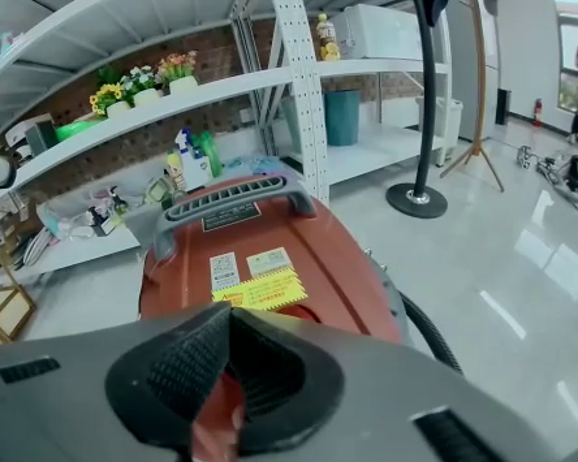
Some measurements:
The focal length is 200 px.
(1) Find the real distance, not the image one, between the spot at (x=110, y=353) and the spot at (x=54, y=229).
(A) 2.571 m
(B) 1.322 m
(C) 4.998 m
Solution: (B) 1.322 m
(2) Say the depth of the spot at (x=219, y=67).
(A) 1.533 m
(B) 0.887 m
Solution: (B) 0.887 m
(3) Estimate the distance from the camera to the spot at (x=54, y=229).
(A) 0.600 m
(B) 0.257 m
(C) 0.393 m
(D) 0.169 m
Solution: (A) 0.600 m
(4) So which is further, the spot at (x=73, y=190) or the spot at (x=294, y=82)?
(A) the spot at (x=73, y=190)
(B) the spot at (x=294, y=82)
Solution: (A) the spot at (x=73, y=190)
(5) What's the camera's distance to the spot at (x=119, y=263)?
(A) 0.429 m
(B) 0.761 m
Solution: (B) 0.761 m
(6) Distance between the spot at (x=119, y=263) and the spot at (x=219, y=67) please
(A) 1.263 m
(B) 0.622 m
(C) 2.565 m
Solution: (A) 1.263 m
